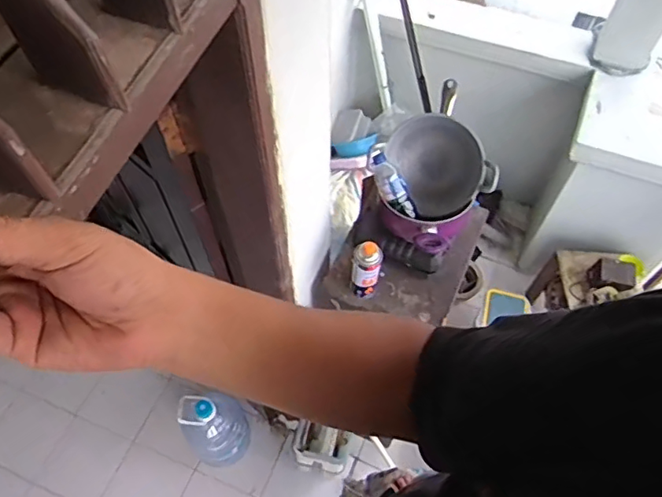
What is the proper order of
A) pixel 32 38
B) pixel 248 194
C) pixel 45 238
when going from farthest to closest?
pixel 248 194 > pixel 32 38 > pixel 45 238

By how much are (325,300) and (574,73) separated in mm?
1491

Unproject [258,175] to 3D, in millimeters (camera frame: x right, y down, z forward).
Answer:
(-115, -116, 873)

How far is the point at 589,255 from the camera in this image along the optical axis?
244.9 centimetres

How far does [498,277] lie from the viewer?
278.0cm

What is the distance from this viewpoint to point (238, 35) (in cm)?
65.7

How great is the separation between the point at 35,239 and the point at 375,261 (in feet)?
3.540

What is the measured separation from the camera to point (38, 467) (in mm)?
2116

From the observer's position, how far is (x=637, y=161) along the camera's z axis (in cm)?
207.7

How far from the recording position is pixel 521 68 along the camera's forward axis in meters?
2.252

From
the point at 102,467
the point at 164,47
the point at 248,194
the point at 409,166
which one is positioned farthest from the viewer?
the point at 102,467

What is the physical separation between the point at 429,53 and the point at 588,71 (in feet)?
2.095

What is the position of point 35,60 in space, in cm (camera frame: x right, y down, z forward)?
(-24.2, -15.4, 45.0)

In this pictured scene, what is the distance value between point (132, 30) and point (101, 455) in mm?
2102

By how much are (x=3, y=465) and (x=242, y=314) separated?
2293 mm

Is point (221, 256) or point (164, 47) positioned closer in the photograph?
point (164, 47)

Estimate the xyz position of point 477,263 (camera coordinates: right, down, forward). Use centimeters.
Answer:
(74.1, 7.7, 277.4)

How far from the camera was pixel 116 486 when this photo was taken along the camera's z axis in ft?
7.117

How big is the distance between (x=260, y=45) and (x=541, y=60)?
6.087 ft

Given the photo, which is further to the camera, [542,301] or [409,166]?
[542,301]

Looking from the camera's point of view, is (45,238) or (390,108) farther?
(390,108)

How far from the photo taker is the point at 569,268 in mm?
2424

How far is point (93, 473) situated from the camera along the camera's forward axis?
216.1 cm
